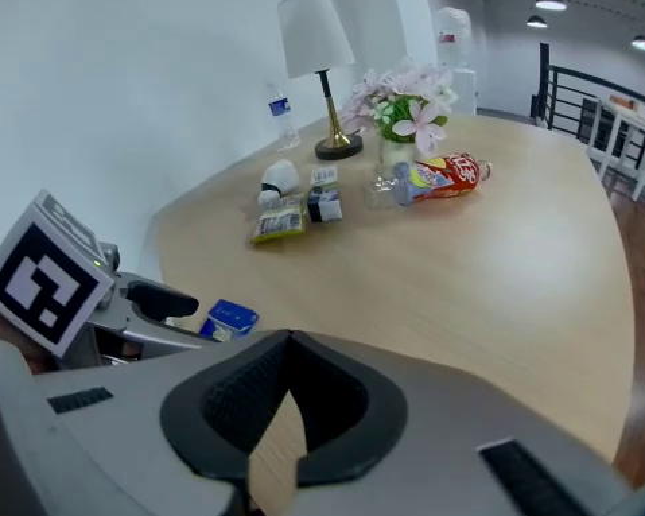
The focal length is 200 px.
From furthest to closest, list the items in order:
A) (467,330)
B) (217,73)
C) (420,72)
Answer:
(217,73) > (420,72) > (467,330)

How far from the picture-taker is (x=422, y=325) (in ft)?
0.64

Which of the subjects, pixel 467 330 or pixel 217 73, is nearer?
pixel 467 330

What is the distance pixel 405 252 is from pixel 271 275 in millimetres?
180

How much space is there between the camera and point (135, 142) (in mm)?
397

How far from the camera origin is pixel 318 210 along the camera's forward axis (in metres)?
0.31

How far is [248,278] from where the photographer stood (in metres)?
0.28

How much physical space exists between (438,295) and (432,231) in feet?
0.33

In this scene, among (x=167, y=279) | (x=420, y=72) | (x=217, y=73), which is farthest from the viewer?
(x=217, y=73)

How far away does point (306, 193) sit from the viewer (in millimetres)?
397

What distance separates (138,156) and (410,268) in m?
0.76

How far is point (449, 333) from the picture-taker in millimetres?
183

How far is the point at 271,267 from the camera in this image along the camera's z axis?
0.933ft

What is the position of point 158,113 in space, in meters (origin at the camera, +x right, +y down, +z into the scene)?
(-0.494, -0.433, 0.405)

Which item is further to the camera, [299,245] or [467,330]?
[299,245]

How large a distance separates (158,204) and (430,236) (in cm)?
75.2

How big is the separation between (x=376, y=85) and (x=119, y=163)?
2.324 ft

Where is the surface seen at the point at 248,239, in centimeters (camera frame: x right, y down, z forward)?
(-12.9, -3.2, 33.9)

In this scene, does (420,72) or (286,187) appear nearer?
(420,72)

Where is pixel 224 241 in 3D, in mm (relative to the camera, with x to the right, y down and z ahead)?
(-181, -27, 347)

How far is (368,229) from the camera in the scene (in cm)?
29.5

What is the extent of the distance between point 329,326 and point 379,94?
1.042ft

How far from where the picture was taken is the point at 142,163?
440mm
